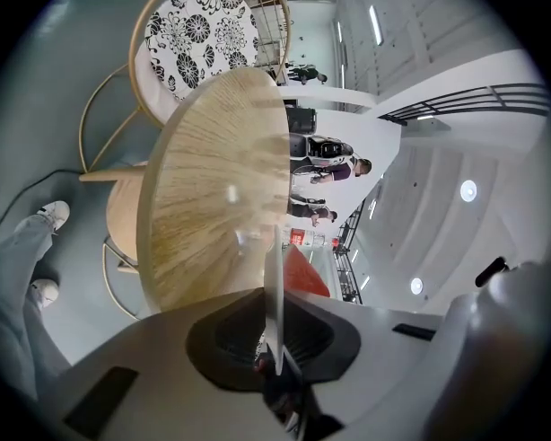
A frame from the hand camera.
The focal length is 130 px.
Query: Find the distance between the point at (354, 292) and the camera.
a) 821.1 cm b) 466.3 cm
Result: b)
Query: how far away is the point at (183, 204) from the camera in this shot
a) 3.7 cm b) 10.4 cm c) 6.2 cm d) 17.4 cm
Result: c)
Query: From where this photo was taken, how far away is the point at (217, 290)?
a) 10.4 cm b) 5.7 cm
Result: a)
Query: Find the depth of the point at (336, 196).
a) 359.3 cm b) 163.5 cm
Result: a)
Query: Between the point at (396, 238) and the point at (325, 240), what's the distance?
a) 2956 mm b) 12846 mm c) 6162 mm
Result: c)
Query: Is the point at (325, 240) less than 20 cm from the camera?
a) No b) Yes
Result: a)
